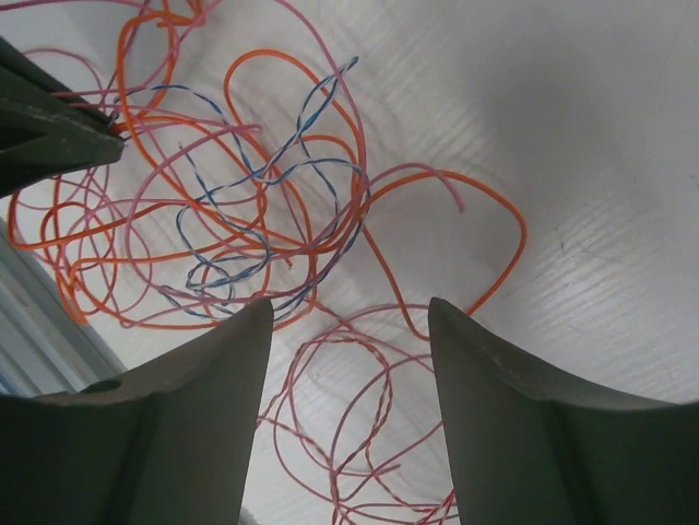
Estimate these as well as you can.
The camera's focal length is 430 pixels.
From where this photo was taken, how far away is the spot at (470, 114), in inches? About 6.1in.
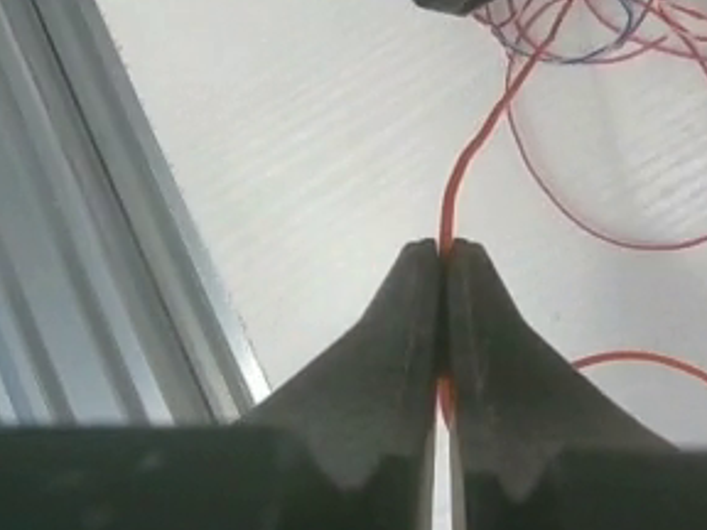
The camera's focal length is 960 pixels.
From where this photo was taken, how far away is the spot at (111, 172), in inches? About 14.7in.
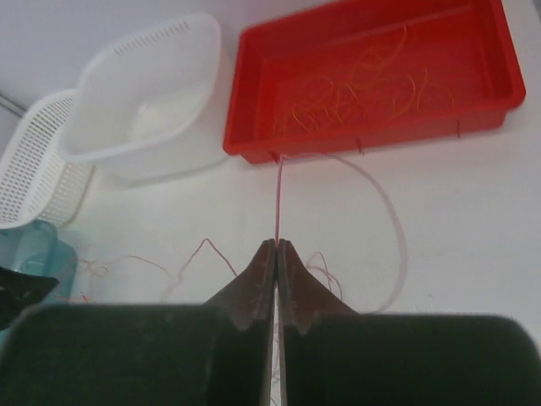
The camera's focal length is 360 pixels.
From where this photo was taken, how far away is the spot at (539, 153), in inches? About 18.6in.
